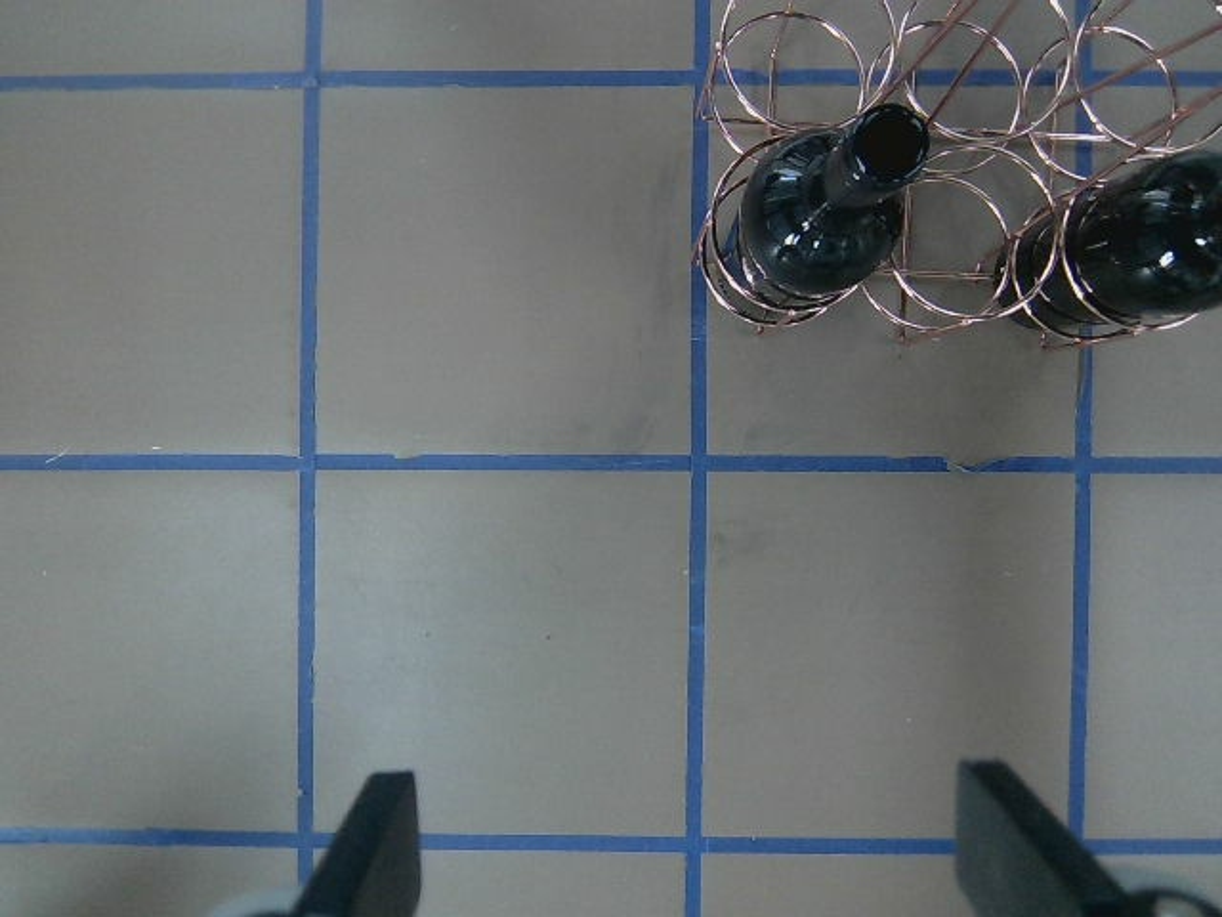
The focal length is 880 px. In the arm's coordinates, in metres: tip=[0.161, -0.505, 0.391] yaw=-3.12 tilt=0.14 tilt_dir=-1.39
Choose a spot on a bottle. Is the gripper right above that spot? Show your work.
Bottle: at (821, 211)
Going straight down, the gripper lands at: (651, 577)
Gap right in the picture ≈ 0.069 m
Gap up in the picture ≈ 0.165 m
Picture right, in the arm's axes = (cos(yaw), sin(yaw)) = (cos(-3.12), sin(-3.12)) = (-1.000, -0.022)
Picture up, in the arm's axes = (-sin(yaw), cos(yaw)) = (0.022, -1.000)
Move = gap right × picture right + gap up × picture up = 0.069 × (-1.000, -0.022) + 0.165 × (0.022, -1.000) = (-0.065, -0.167) m
Target = tip + move = (0.161, -0.505) + (-0.065, -0.167) = (0.096, -0.672) m
Length of the move = √((-0.065)² + (-0.167)²) = 0.179 m
Lined up (within 0.02 m)? 0.179 ≥ 0.02, so no
